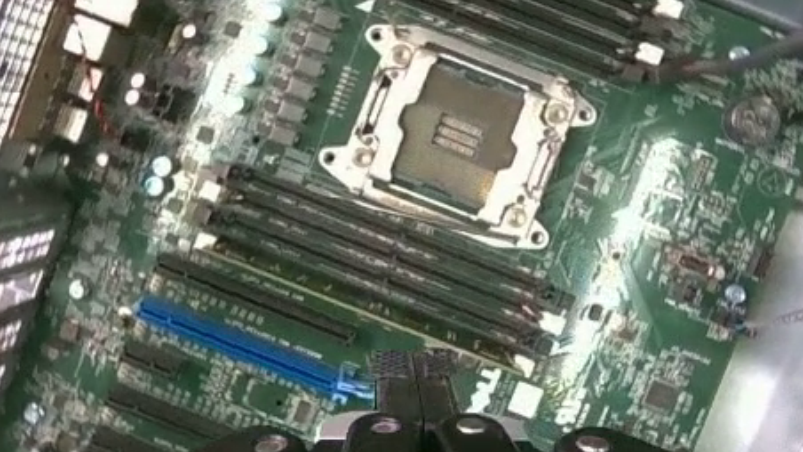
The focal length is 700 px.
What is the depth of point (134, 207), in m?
0.302
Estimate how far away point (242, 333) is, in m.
0.300
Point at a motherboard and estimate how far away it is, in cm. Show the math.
Pixel: (386, 127)
Edges: (69, 149), (722, 372)
Apparent size = √((722 − 69)² + (372 − 149)²) = 690 px
Real size ≈ 29.6 cm
Depth = focal length × real size ÷ apparent size = 700 × 29.6 ÷ 690 = 30.0 cm
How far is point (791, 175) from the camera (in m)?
0.296
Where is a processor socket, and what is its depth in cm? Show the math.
Pixel: (457, 136)
Edges: (362, 103), (551, 171)
Apparent size = √((551 − 362)² + (171 − 103)²) = 201 px
Real size ≈ 8.4 cm
Depth = focal length × real size ÷ apparent size = 700 × 8.4 ÷ 201 = 29.3 cm
